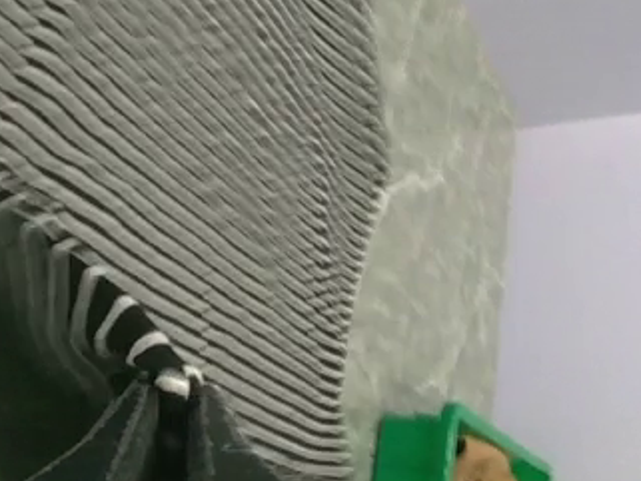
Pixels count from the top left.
Is the surface at 470,104 more distant from the camera than 400mm?
Answer:
Yes
Distance from camera to the surface at 326,422: does it exceed 590mm?
Answer:
No
I'd like to know how much farther the surface at 258,294 is than the surface at 56,446 from where the camera is.
Answer:
The difference in camera distance, the surface at 258,294 minus the surface at 56,446, is 108mm.
Tell me how far it is between the surface at 112,72 and the surface at 40,120.
Answer:
The straight-line distance between the surface at 112,72 and the surface at 40,120 is 51mm.
